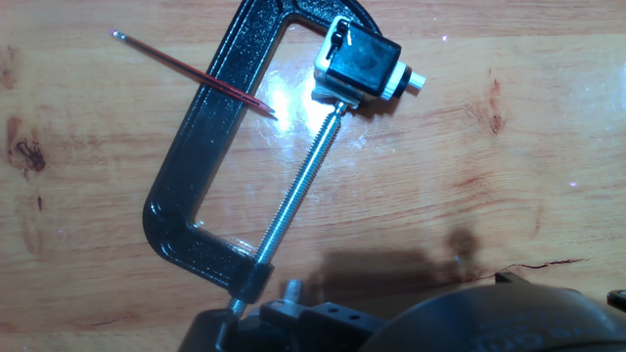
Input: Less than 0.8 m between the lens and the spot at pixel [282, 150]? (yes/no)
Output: Yes
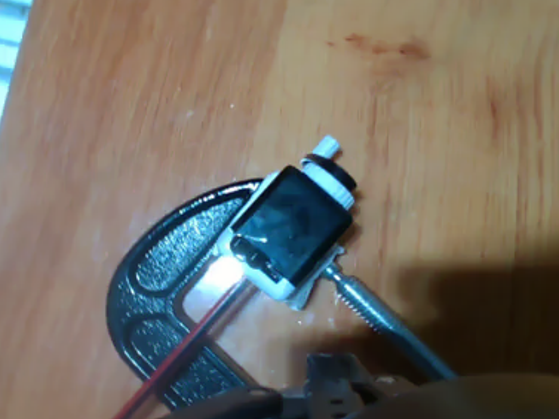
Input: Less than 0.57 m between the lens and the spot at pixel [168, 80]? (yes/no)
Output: Yes
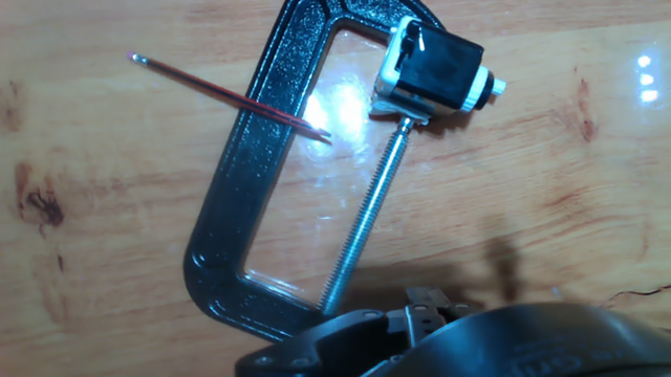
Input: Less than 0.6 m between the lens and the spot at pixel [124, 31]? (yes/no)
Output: Yes
